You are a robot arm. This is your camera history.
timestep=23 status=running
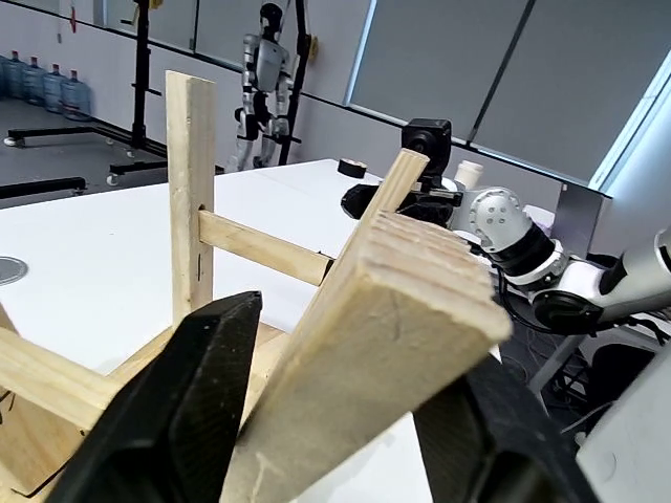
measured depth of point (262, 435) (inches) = 3.1
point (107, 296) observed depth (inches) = 13.8
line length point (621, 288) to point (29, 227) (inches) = 27.7
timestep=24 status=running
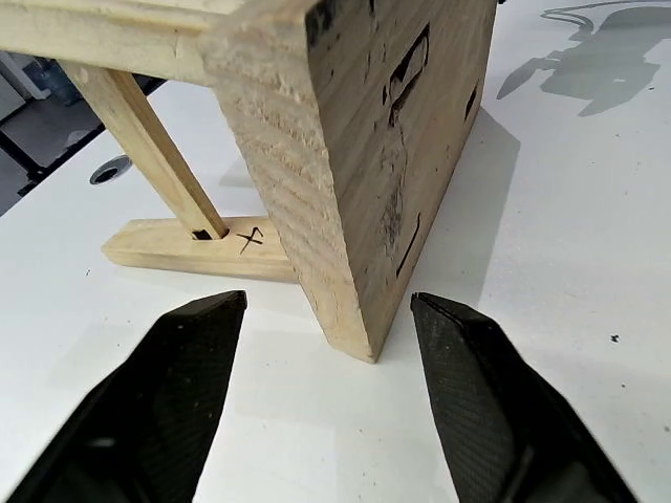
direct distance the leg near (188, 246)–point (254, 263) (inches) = 2.3
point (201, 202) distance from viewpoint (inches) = 7.8
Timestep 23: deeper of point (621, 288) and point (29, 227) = point (29, 227)
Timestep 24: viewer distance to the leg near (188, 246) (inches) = 8.8
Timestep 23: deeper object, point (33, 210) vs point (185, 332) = point (33, 210)
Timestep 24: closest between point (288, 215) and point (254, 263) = point (288, 215)
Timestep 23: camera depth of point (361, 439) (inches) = 2.6
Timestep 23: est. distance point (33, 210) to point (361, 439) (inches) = 23.0
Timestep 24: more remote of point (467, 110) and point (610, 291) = point (467, 110)
